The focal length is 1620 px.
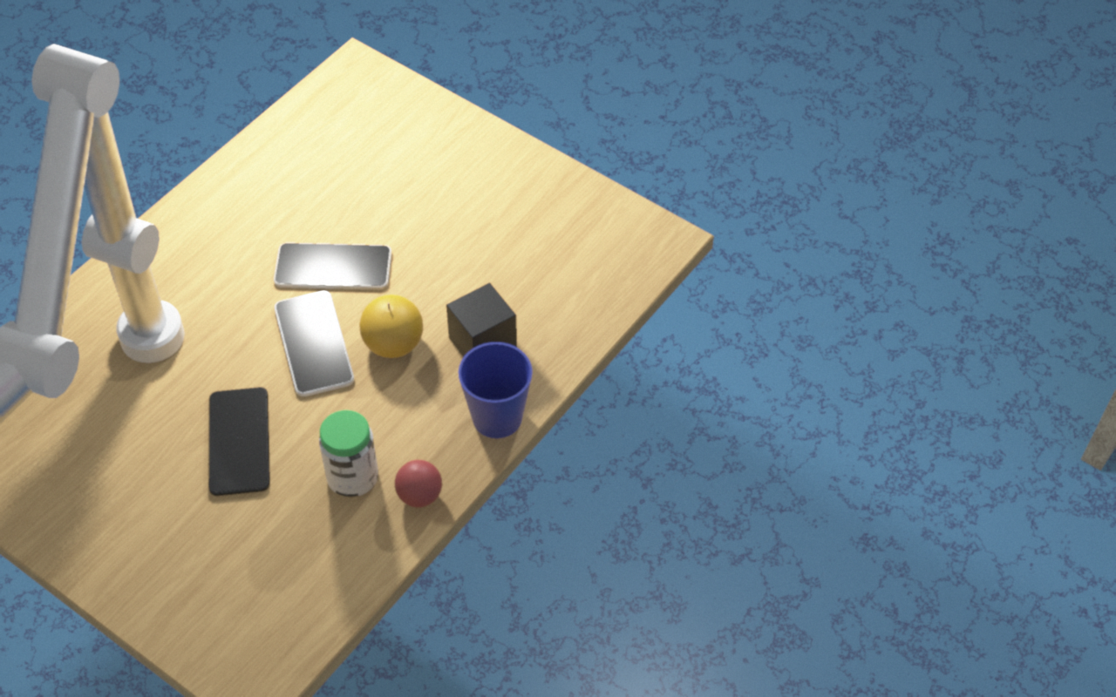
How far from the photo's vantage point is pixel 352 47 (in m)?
2.398

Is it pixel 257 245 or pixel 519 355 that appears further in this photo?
pixel 257 245

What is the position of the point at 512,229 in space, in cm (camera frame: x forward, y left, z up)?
(219.1, 6.2, 16.1)

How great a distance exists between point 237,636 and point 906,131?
7.385 feet

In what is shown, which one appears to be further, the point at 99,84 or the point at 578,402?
the point at 578,402

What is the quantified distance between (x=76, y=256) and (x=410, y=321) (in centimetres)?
159.1

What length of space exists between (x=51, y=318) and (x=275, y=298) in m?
0.507

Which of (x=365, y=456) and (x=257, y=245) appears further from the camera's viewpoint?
(x=257, y=245)

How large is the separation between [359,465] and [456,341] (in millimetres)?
247

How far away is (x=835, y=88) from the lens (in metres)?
3.677

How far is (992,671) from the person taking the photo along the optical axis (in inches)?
111.43

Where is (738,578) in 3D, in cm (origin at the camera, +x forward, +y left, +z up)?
(293.5, -32.8, -41.8)

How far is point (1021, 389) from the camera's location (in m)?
3.187

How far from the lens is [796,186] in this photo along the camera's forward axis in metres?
3.501

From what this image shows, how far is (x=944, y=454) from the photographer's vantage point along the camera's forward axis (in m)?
3.096

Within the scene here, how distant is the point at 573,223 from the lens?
7.211 ft

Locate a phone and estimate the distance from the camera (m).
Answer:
(314, 343), 2.065 m

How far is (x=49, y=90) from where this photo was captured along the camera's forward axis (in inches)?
67.03
